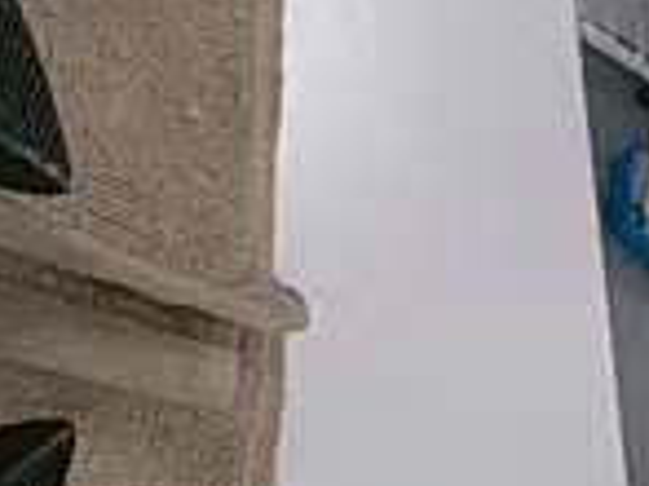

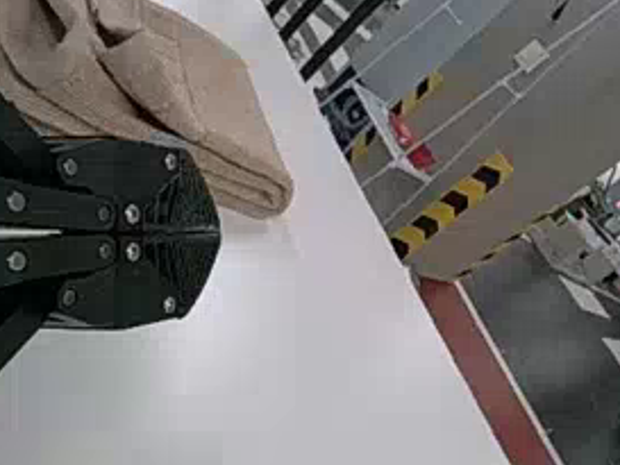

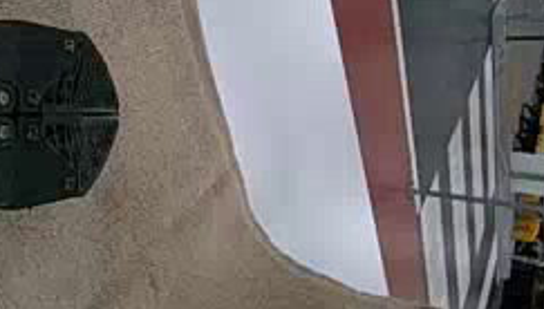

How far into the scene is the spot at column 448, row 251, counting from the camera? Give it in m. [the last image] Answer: 4.828
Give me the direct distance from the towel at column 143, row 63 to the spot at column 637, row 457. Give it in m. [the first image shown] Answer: 1.796
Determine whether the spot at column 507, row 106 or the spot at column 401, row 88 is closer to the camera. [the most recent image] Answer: spot at column 401, row 88
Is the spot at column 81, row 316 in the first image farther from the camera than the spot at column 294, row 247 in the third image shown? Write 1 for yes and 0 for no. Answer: 0
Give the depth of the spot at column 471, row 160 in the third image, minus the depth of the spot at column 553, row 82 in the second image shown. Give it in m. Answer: 3.414
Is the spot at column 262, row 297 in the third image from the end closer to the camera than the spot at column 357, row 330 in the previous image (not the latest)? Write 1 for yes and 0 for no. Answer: 1
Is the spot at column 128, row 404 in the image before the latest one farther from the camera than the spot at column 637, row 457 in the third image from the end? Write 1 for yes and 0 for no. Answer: 0
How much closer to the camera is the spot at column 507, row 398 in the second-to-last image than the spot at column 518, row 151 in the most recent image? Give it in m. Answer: 5.633
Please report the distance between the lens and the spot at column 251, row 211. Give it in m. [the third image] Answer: 0.382
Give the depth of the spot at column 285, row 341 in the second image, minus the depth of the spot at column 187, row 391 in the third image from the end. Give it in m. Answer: 0.095
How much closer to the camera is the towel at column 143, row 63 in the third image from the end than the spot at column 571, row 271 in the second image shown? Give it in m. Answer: 6.784
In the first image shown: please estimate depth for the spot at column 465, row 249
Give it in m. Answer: 0.354
